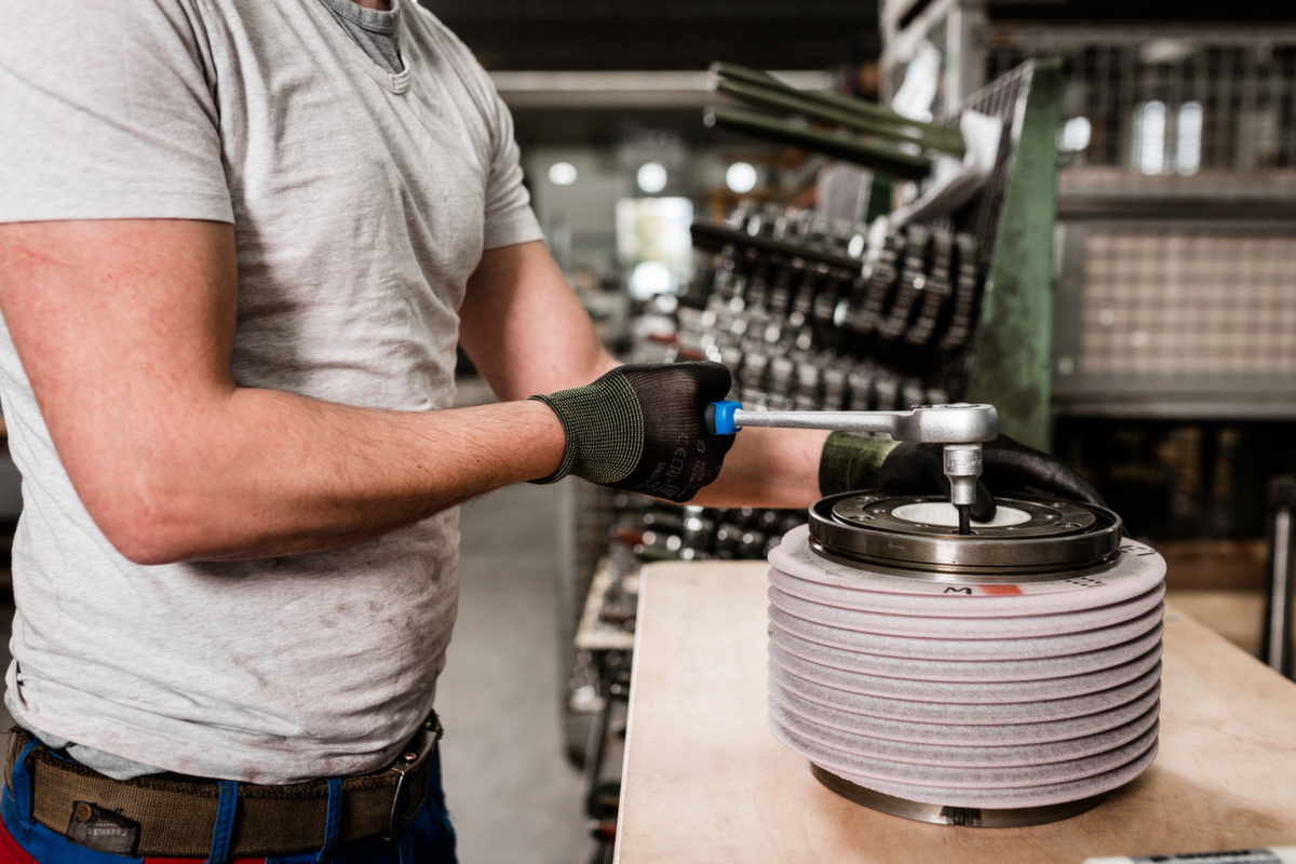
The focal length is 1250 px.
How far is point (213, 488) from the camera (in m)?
0.731
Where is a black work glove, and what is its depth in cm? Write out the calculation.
Pixel: (931, 476)
Opposite edges: (819, 461), (1096, 489)
Size in pixels = √((1096 − 819)² + (489 − 461)²) = 278 px
Physical size ≈ 21.2 cm
Distance from the camera = focal length × physical size ÷ size in pixels = 1250 × 21.2 ÷ 278 = 95.3 cm
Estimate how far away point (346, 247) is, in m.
0.860
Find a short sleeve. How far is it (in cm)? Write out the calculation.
Pixel: (507, 187)
Opposite edges: (484, 71), (512, 245)
Size in pixels = √((512 − 484)² + (245 − 71)²) = 176 px
Physical size ≈ 16.0 cm
Distance from the camera = focal length × physical size ÷ size in pixels = 1250 × 16.0 ÷ 176 = 113.6 cm
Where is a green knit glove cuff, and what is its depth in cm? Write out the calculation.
Pixel: (597, 430)
Opposite edges: (594, 482), (603, 377)
Size in pixels = √((603 − 594)² + (482 − 377)²) = 105 px
Physical size ≈ 7.4 cm
Distance from the camera = focal length × physical size ÷ size in pixels = 1250 × 7.4 ÷ 105 = 88.1 cm
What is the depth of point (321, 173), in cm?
84.7
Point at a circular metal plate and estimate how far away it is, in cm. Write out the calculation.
Pixel: (963, 554)
Opposite edges: (810, 531), (1119, 547)
Size in pixels = √((1119 − 810)² + (547 − 531)²) = 309 px
Physical size ≈ 18.7 cm
Distance from the camera = focal length × physical size ÷ size in pixels = 1250 × 18.7 ÷ 309 = 75.6 cm
